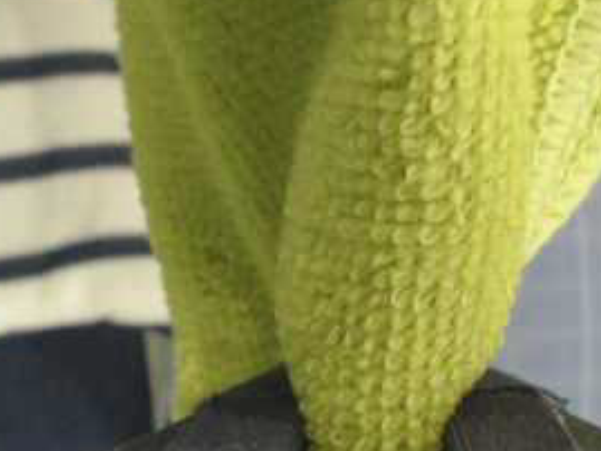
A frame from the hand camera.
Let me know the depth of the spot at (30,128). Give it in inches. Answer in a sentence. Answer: As far as I can tell, the spot at (30,128) is 11.6 in from the camera.
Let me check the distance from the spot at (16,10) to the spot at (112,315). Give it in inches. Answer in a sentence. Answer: distance from the spot at (16,10) to the spot at (112,315) is roughly 2.6 in
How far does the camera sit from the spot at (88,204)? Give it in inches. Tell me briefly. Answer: The spot at (88,204) is at a depth of 11.5 in.
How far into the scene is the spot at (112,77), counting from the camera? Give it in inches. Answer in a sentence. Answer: The photo places the spot at (112,77) at a depth of 11.9 in.
